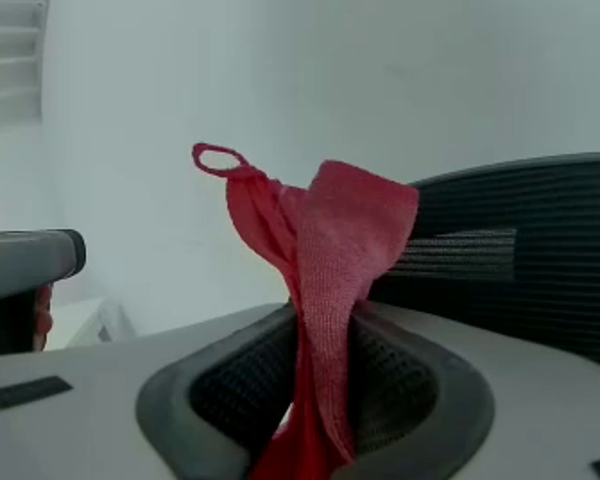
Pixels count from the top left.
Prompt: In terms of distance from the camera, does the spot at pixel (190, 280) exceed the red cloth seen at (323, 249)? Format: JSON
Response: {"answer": true}

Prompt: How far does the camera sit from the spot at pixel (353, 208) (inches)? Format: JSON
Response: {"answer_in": 4.0}

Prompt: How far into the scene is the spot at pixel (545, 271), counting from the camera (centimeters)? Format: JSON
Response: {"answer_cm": 10.5}

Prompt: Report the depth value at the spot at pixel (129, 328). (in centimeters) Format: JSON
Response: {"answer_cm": 103.7}

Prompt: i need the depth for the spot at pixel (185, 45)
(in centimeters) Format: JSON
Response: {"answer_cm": 32.3}

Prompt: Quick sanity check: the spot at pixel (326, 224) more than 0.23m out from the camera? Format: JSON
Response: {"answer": false}

